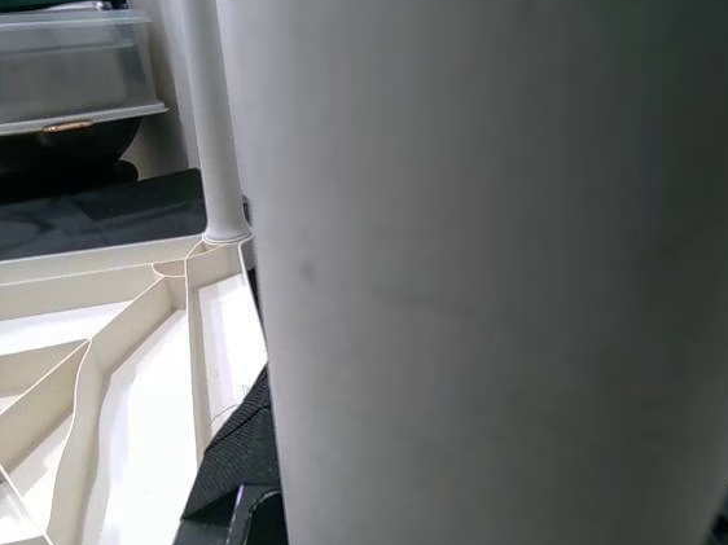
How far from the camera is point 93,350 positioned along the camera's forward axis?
1.144 ft

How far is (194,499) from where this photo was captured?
6.5 cm

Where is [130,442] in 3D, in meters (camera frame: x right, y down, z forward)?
(-0.134, 0.097, 0.296)

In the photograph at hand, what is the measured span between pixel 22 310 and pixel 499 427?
18.36 inches

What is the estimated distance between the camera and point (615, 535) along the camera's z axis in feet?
0.187

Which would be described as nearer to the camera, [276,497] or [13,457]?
[276,497]

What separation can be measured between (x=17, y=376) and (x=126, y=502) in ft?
0.438

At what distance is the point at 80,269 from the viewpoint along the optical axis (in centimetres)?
45.3

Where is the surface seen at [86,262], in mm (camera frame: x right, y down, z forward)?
(-244, -9, 455)

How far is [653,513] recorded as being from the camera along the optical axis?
0.057 meters

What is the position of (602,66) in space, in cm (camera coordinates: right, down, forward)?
(1.8, -1.5, 3.9)

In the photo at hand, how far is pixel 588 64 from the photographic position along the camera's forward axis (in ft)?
0.127

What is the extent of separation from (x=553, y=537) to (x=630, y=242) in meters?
0.034

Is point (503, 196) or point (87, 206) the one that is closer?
point (503, 196)

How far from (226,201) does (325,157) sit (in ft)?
1.603

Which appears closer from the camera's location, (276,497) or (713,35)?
(713,35)

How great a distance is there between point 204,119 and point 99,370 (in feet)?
0.842

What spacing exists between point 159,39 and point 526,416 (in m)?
0.804

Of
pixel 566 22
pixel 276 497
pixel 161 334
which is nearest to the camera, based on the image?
pixel 566 22

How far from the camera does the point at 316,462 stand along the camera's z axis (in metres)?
0.058

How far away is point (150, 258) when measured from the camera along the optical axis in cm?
46.8

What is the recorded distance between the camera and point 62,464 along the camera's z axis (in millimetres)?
266

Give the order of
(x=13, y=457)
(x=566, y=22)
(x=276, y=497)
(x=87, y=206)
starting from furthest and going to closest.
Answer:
(x=87, y=206) > (x=13, y=457) > (x=276, y=497) > (x=566, y=22)
